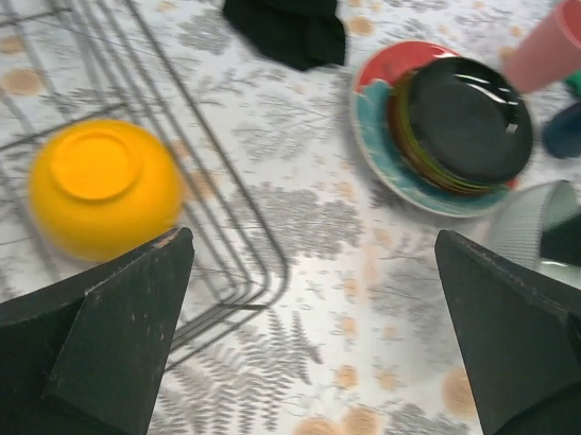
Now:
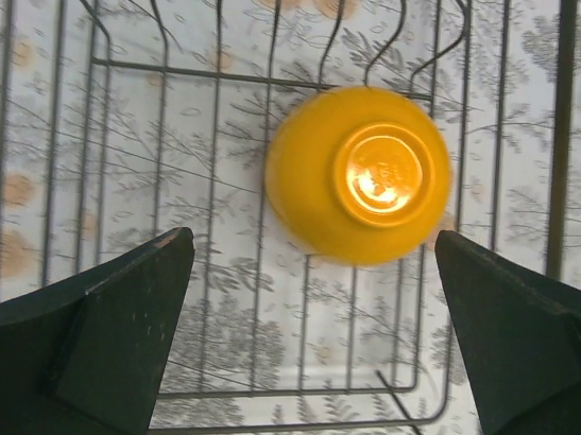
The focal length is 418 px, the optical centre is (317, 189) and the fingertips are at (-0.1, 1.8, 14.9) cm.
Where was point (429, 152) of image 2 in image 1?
[116, 133]
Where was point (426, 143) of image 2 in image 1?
[111, 129]
